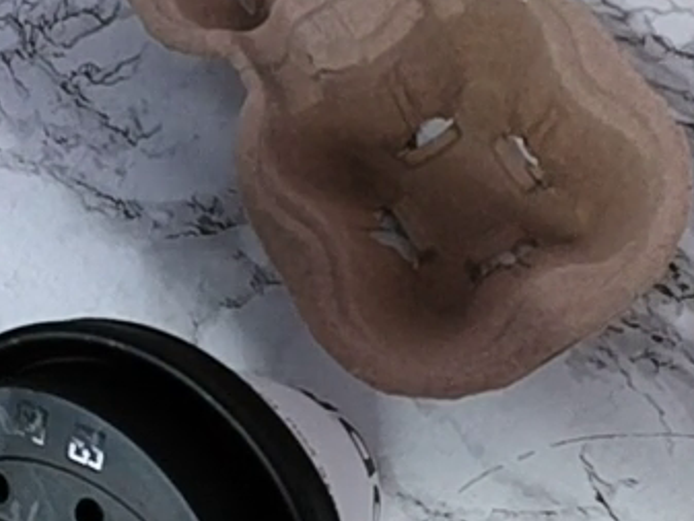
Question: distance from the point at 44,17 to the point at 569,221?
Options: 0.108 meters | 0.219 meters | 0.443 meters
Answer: 0.219 meters

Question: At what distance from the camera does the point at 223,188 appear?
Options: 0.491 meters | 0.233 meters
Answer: 0.233 meters

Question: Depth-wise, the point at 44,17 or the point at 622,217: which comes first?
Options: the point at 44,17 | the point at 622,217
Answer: the point at 622,217

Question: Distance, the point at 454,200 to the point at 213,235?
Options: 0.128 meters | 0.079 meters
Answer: 0.079 meters

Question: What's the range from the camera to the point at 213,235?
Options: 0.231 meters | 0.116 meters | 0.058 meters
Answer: 0.231 meters

